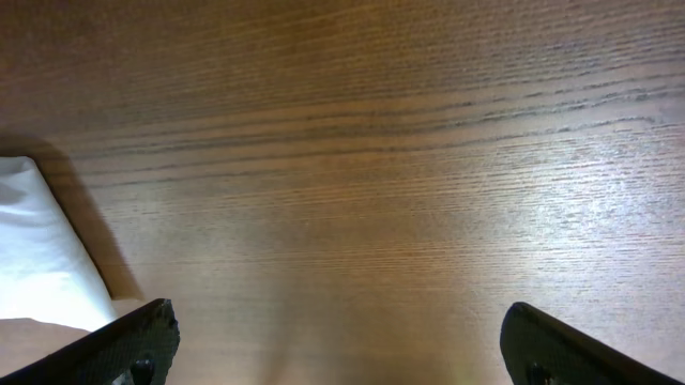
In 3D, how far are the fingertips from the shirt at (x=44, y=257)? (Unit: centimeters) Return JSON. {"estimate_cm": 26.8}
